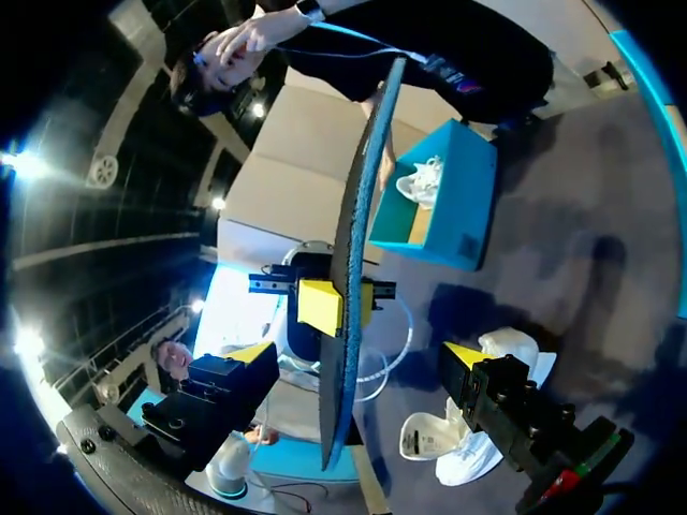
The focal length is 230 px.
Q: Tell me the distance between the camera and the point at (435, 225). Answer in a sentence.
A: The point at (435, 225) has a depth from the camera of 38.4cm.
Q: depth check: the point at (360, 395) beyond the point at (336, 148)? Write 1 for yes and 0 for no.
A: 0
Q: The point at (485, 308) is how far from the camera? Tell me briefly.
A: The point at (485, 308) sits 36.9cm from the camera.
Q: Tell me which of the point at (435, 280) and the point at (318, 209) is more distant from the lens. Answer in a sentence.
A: Checking the point at (435, 280) against the point at (318, 209), the farther from the camera turns out to be the point at (318, 209).
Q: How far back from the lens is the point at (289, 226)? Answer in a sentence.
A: The z-distance from the camera to the point at (289, 226) is 177.9cm.
